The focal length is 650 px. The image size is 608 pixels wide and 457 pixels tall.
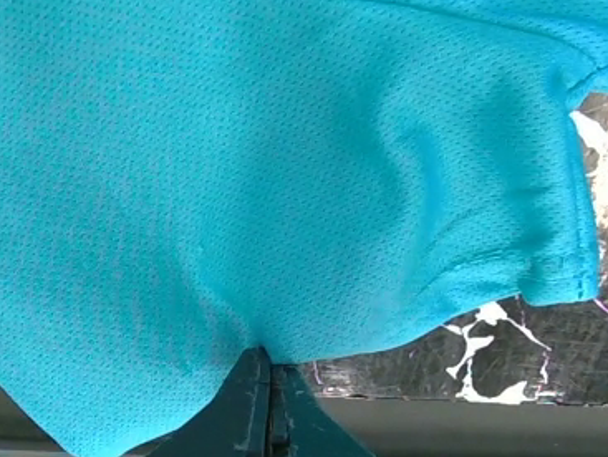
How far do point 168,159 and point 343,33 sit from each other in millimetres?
44

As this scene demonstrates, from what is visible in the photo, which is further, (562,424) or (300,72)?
(562,424)

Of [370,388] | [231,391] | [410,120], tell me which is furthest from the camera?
[370,388]

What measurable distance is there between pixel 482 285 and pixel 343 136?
47mm

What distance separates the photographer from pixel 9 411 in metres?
0.177

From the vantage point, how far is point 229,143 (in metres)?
0.136

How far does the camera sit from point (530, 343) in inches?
6.77

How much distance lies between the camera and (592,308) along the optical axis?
168 mm

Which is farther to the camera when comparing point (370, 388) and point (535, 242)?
point (370, 388)

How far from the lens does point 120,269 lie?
143 millimetres

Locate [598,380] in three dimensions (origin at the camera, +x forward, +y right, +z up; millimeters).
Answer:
(178, 82, -42)

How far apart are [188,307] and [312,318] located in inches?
1.12

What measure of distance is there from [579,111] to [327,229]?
62 mm

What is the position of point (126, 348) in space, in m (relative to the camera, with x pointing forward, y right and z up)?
(0.146, -0.041, -0.028)

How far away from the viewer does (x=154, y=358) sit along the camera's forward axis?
0.147m

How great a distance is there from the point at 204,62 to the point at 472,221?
6.5 centimetres

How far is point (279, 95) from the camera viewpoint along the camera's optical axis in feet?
0.434

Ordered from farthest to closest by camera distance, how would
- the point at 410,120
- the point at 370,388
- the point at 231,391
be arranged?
the point at 370,388, the point at 410,120, the point at 231,391

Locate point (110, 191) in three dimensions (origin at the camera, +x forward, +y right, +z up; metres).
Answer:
(0.139, -0.042, 0.008)

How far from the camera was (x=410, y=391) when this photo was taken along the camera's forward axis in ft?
0.580

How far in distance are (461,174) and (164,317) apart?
7.2 centimetres

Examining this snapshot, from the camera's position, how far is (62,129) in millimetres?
134
